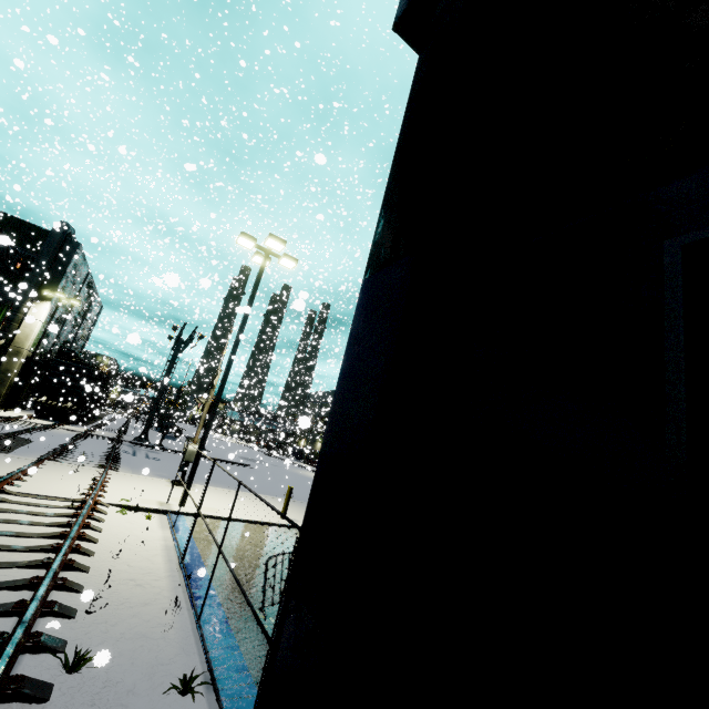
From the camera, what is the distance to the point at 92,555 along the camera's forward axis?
660 cm

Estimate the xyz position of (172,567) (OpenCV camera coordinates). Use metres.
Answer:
(-3.70, 4.33, 7.20)

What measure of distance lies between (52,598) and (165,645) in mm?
1774

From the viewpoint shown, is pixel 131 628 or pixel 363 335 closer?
pixel 363 335

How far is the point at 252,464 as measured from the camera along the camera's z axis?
3588 cm

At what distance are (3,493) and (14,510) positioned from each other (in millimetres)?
1476

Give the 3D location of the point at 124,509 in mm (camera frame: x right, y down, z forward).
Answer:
(-6312, 4244, 9734)

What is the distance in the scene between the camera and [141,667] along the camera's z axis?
4.24 meters

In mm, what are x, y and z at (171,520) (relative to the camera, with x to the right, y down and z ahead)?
(-5196, 4694, 10047)

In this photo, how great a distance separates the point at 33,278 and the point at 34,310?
735 inches

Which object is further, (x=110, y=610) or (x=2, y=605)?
(x=110, y=610)

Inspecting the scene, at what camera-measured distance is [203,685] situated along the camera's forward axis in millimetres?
4199

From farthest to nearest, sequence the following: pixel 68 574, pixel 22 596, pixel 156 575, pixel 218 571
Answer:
1. pixel 218 571
2. pixel 156 575
3. pixel 68 574
4. pixel 22 596

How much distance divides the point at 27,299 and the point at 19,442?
55.0ft

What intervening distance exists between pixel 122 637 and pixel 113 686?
986 mm

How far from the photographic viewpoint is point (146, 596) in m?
5.87

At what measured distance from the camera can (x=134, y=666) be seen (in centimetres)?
423

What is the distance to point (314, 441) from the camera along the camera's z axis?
187ft

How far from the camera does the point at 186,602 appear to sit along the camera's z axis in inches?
236

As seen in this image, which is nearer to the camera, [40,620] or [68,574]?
[40,620]

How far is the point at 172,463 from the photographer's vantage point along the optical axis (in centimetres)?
2300

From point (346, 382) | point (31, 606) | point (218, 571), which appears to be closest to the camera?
point (346, 382)

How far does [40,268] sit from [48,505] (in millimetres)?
28521
